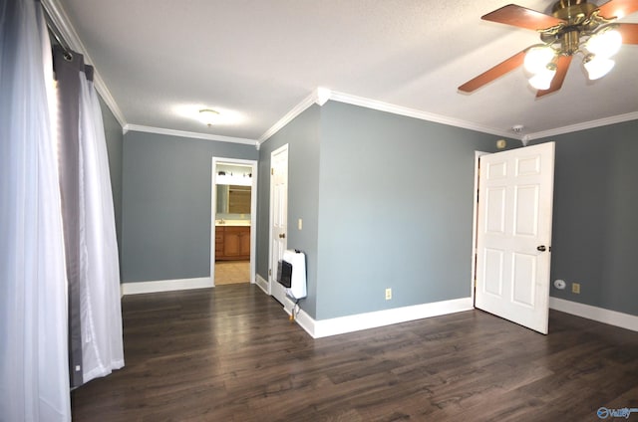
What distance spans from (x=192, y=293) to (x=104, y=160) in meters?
2.67

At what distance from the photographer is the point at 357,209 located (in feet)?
9.83

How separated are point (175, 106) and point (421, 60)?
8.96 ft

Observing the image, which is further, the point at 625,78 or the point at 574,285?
the point at 574,285

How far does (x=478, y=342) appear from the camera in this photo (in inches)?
110

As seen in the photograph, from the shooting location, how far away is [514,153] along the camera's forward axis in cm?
334

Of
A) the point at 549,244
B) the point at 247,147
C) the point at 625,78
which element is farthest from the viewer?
the point at 247,147

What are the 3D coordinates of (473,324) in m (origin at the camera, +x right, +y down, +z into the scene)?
(1.77, 1.32, 3.22)

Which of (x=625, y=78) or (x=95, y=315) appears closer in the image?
(x=95, y=315)

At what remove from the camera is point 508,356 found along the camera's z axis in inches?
99.8

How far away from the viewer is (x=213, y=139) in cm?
459

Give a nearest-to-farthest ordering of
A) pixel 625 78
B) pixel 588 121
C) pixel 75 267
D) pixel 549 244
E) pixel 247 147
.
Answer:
pixel 75 267, pixel 625 78, pixel 549 244, pixel 588 121, pixel 247 147

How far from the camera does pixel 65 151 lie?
1800 millimetres

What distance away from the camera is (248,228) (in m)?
6.71

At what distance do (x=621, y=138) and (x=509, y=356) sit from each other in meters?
2.96

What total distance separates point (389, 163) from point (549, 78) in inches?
64.7

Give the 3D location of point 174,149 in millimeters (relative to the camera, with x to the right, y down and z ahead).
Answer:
(-2258, -961, 4379)

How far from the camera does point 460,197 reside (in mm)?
3643

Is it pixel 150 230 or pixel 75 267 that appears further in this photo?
pixel 150 230

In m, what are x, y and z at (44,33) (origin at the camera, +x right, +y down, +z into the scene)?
(-1.48, -0.96, 1.50)

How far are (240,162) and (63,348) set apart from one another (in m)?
3.65

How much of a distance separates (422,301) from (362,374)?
1497 mm

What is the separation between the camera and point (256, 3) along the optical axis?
1.62m
